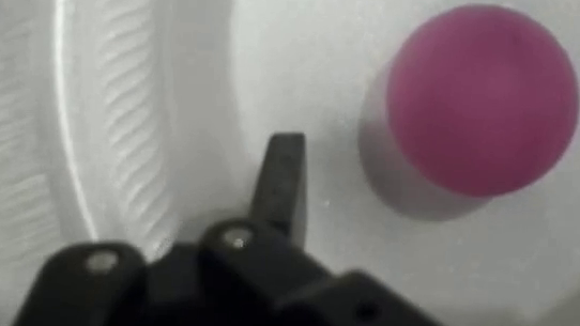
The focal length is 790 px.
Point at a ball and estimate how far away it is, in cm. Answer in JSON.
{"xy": [482, 98], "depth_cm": 14.8}
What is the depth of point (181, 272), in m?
0.116
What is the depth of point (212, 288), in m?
0.111
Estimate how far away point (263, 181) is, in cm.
13.7
